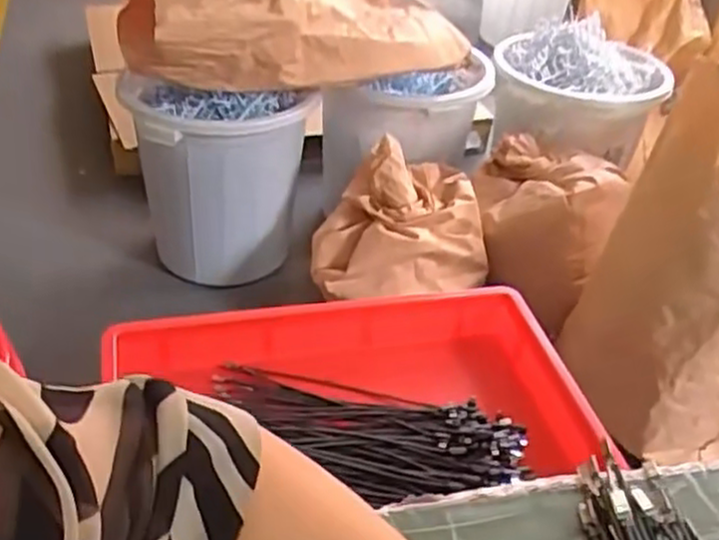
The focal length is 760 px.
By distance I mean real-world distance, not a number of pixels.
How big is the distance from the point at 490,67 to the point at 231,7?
0.757 meters

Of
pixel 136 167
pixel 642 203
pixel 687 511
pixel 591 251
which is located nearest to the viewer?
pixel 687 511

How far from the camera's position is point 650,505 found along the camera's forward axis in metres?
0.440

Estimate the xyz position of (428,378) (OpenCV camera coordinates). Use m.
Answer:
(0.101, 0.160, 1.117)

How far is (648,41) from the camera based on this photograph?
2.259 m

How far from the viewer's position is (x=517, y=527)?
0.441 metres

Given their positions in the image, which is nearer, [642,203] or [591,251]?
[642,203]

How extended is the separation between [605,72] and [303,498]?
1.814 meters

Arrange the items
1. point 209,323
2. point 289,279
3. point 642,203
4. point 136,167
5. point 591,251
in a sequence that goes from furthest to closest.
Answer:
point 136,167, point 289,279, point 591,251, point 642,203, point 209,323

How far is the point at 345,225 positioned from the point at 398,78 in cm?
38.6

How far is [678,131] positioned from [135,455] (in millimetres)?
1288

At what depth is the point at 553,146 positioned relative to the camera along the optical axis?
2.031 meters

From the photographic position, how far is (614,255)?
161.6 cm

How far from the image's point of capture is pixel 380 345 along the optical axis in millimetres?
1085

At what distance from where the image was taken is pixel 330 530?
318 millimetres

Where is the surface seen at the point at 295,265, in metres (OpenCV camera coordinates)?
(-0.161, -0.012, 1.915)

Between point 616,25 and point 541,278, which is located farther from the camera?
point 616,25

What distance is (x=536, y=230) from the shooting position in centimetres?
170.3

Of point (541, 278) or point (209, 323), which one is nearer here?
point (209, 323)

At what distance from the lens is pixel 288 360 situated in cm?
102.2

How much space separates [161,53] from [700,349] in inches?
44.34

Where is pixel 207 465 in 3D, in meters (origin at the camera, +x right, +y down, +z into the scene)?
(-0.062, 0.080, 0.310)

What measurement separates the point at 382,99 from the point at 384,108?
5.1 cm
